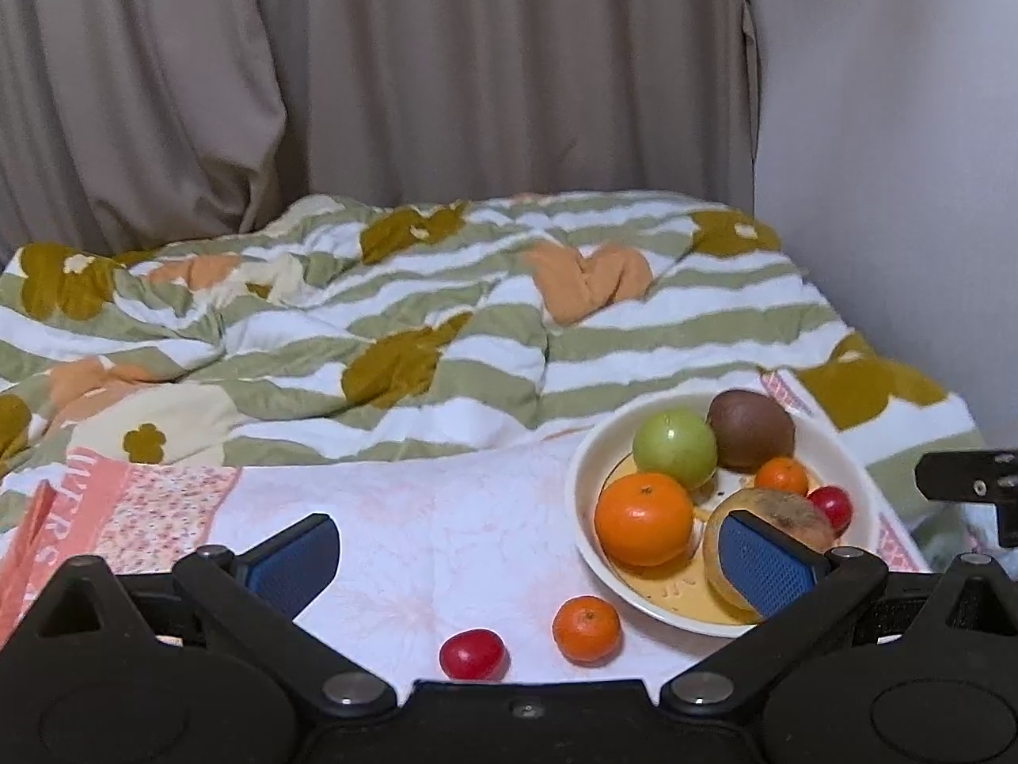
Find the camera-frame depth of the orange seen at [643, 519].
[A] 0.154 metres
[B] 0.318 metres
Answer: B
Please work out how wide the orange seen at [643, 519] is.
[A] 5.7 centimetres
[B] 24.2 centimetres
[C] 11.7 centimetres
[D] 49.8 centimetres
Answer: A
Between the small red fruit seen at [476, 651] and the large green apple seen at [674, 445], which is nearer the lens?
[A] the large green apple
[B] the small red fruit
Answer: B
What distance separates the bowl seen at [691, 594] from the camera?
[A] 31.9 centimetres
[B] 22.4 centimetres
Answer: A
